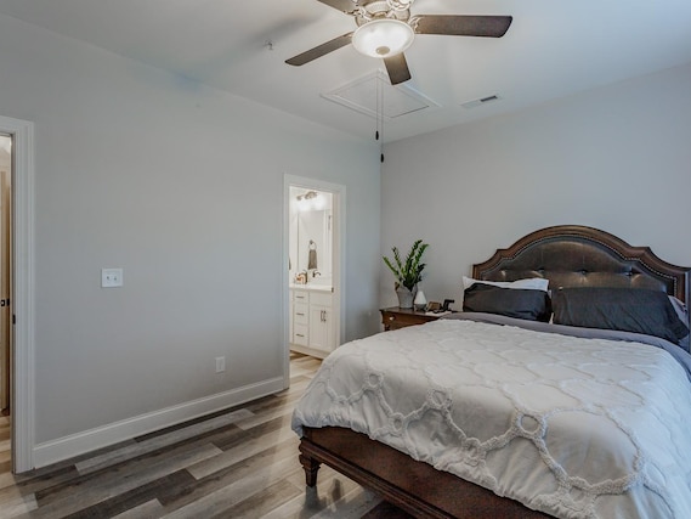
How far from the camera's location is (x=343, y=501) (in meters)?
2.05

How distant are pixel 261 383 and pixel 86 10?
300 centimetres

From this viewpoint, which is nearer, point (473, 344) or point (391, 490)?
point (391, 490)

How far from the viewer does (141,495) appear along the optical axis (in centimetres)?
208

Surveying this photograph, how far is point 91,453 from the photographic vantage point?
2497mm

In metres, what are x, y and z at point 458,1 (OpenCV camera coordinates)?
(0.61, -1.40, 2.10)

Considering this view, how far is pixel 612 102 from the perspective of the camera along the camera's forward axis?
10.3ft

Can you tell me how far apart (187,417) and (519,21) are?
3573 mm

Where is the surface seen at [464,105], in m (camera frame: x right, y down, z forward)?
(1.09, -1.41, 3.53)

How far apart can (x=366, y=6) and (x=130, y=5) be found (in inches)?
53.0

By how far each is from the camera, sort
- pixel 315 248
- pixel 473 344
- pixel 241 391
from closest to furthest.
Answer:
pixel 473 344, pixel 241 391, pixel 315 248

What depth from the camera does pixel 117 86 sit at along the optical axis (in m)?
2.66

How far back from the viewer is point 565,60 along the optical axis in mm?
2736

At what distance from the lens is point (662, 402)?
148 centimetres

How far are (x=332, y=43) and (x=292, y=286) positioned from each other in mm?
3558

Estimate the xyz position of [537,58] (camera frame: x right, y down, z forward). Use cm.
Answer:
(134, -140, 271)

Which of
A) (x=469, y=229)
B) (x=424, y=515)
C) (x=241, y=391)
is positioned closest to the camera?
(x=424, y=515)

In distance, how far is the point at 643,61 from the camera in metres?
2.79

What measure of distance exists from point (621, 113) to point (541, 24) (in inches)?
52.1

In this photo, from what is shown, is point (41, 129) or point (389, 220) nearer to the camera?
point (41, 129)

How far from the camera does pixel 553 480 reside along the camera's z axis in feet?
4.24

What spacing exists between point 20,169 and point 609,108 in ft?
13.9

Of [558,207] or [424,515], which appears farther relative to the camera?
[558,207]
